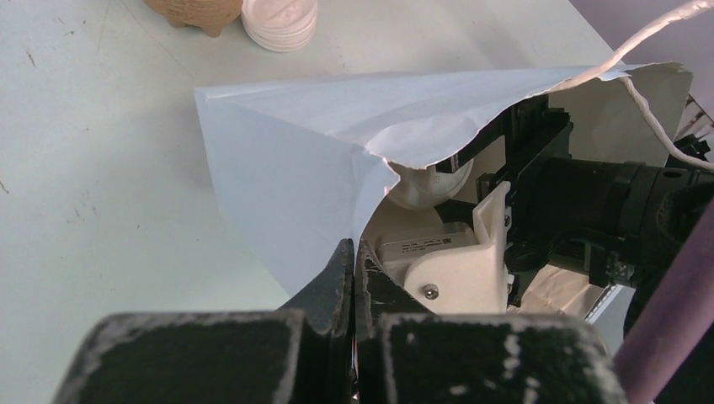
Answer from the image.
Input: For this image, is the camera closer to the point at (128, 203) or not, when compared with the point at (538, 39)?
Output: Yep.
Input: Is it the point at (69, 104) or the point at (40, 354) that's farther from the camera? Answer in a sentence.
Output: Of the point at (69, 104) and the point at (40, 354), the one farther from the camera is the point at (69, 104).
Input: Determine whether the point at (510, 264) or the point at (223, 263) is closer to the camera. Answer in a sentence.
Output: From the camera's viewpoint, the closer of the point at (510, 264) and the point at (223, 263) is the point at (510, 264).
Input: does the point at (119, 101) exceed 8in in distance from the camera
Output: Yep.
